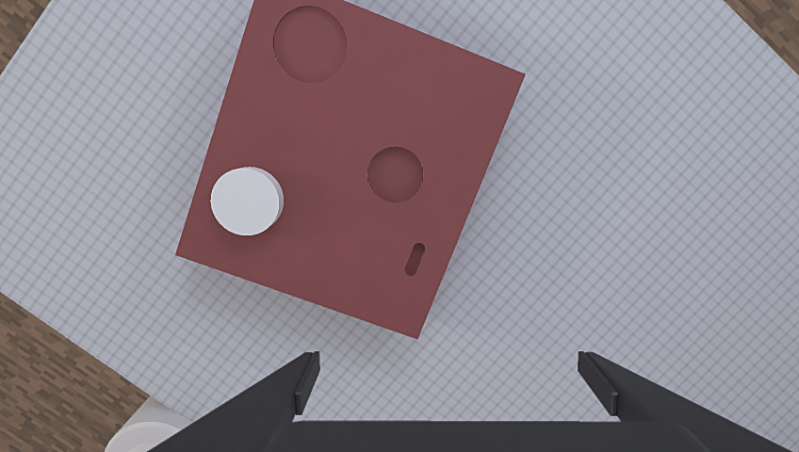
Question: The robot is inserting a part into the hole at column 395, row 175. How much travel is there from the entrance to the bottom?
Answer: approx. 0.5 centimetres

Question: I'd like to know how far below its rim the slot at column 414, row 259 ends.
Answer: approx. 0.7 centimetres

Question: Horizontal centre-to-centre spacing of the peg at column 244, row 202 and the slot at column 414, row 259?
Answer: approx. 13.0 centimetres

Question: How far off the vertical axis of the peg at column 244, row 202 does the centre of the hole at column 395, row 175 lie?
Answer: approx. 10.8 centimetres

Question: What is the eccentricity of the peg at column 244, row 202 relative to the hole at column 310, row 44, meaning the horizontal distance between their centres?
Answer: approx. 11.9 centimetres

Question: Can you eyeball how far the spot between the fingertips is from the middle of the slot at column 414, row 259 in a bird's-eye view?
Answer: approx. 2.7 centimetres

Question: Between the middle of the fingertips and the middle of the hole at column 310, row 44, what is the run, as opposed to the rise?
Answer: approx. 14.7 centimetres

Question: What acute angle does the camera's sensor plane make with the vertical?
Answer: approx. 80 deg

